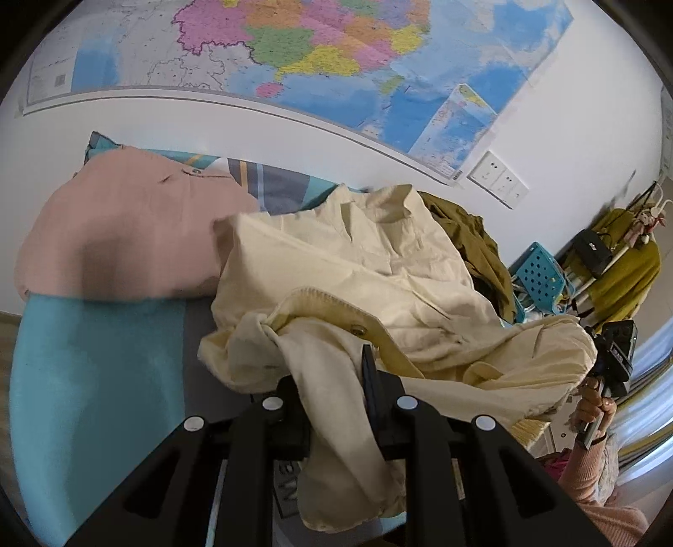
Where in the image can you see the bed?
[84, 379]

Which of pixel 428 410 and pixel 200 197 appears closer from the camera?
pixel 428 410

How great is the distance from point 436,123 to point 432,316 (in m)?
0.356

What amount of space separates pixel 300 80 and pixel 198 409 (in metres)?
0.433

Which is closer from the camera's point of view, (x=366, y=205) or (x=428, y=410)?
(x=428, y=410)

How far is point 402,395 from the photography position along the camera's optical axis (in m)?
0.087

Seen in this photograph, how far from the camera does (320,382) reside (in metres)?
0.086

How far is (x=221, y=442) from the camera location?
64mm

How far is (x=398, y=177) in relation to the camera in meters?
0.481

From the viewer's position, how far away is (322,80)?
0.974ft

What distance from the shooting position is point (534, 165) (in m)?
0.492

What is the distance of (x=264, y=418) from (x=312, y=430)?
0.66 inches

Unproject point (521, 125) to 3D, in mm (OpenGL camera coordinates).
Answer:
(424, 374, -393)

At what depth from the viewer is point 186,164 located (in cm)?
33.0

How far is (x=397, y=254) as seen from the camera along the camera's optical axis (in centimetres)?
41.7

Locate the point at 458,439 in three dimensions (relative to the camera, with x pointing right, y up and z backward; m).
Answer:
(0.038, -0.048, -0.065)

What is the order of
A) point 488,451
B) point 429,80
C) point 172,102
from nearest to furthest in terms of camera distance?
1. point 488,451
2. point 172,102
3. point 429,80

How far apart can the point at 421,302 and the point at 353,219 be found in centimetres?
18.3
